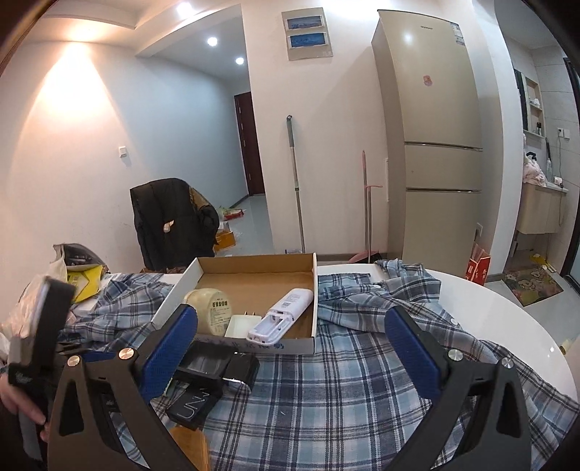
- Tell me the distance from the camera to the plaid shirt @ <363, 380>.
- 0.207 m
- Tell me the distance from the camera to the cream round tin @ <212, 312>.
- 0.267 m
- Tell me the distance from the camera to the black jacket @ <170, 221>.
- 1.358 m
